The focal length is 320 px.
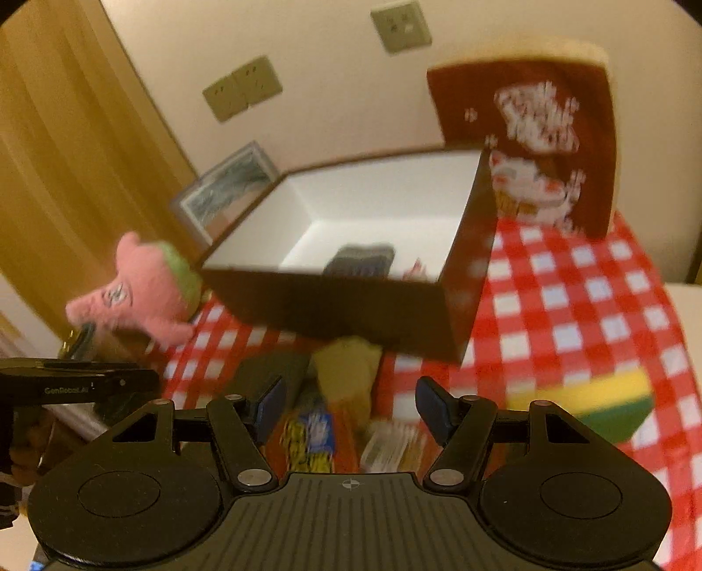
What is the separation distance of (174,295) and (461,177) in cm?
47.5

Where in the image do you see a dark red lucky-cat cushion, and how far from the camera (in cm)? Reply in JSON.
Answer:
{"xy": [540, 132], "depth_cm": 28.8}

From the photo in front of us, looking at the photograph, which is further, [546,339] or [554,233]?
[554,233]

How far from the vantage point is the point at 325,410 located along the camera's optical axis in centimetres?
28.1

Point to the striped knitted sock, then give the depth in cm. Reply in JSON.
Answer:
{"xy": [360, 260], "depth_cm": 43.9}

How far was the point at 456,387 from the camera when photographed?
29.2 cm

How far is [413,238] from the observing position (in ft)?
1.523

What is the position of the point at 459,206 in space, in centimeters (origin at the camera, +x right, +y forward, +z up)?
(15.8, 44.2, 14.1)

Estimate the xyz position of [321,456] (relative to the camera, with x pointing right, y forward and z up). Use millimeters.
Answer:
(-24, 257, -129)

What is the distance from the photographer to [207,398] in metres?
0.402

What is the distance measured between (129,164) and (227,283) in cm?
42.8

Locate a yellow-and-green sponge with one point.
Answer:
(606, 404)

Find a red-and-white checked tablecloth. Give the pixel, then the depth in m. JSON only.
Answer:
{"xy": [571, 308], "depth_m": 0.290}

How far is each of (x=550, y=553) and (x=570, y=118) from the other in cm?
37.7

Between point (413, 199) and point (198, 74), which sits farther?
point (198, 74)

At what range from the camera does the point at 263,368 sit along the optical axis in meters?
0.344

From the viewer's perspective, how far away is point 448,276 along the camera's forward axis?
0.236 metres

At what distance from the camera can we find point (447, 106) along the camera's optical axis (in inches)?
13.72

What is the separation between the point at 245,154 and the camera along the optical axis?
23.91 inches

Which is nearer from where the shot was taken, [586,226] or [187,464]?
[187,464]

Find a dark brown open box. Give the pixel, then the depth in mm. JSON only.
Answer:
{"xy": [351, 308], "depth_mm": 302}

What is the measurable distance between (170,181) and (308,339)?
1.759 feet
